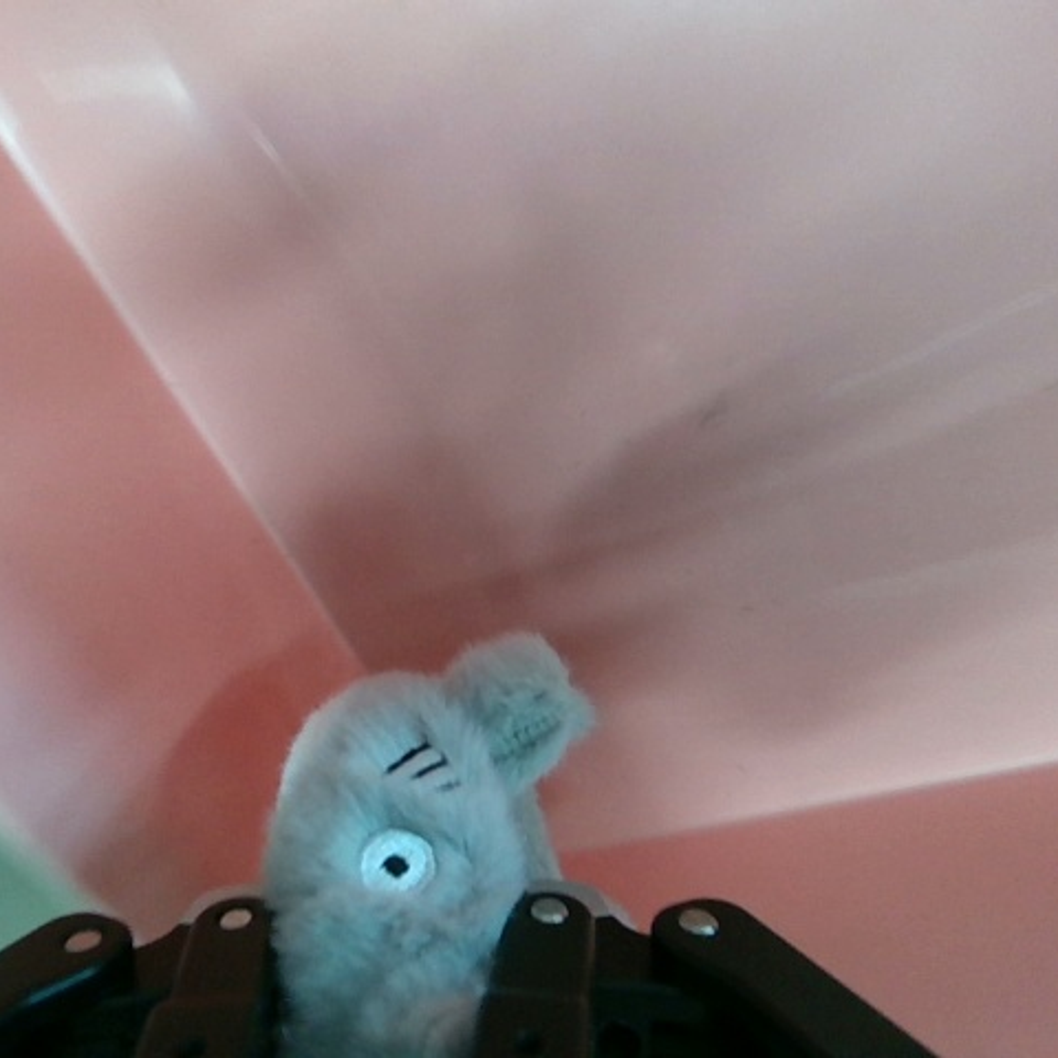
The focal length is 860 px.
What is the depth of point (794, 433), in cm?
18.9
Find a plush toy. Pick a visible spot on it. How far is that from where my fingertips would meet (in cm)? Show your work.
Where the fingertips would meet: pixel (403, 843), depth ≈ 16.4 cm
Plush toy: pixel (406, 836), depth ≈ 12.5 cm
Ahead = object depth - fingertip depth = 12.5 - 16.4 = -3.9 cm
Right of the fingertips ≈ 0.3 cm
Down from the fingertips ≈ -1.5 cm
Distance = √(ahead² + right² + down²) = √((-3.9)² + 0.3² + (-1.5)²) = 4.2 cm
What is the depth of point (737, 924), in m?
0.11
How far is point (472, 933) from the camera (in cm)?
11.2
